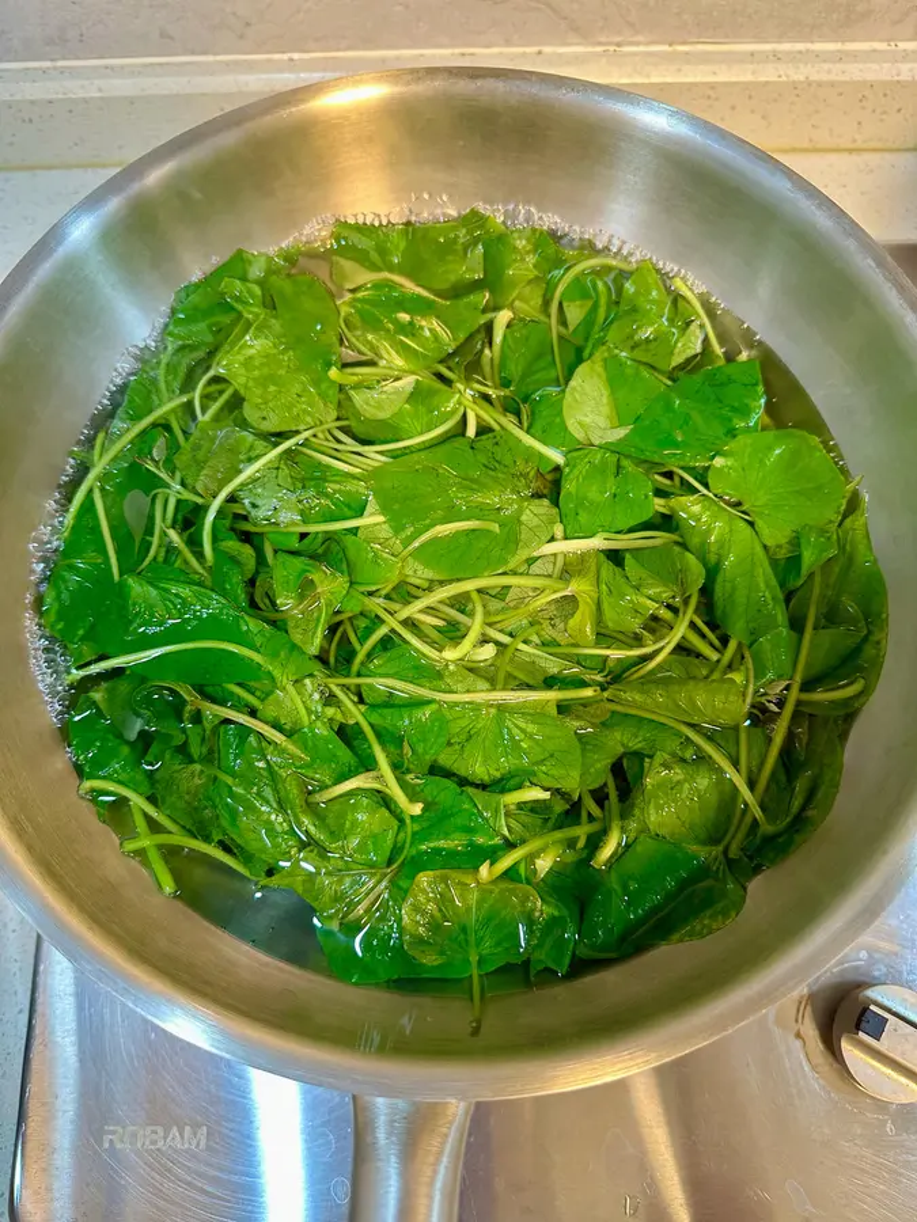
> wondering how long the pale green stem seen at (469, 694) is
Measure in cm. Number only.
8.1
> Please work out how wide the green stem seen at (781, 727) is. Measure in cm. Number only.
0.3
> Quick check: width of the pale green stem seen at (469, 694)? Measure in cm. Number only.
0.3
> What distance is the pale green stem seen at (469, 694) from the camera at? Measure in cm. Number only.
33.5
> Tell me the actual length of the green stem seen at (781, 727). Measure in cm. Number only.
9.0
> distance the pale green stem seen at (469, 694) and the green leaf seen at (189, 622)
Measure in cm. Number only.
8.6
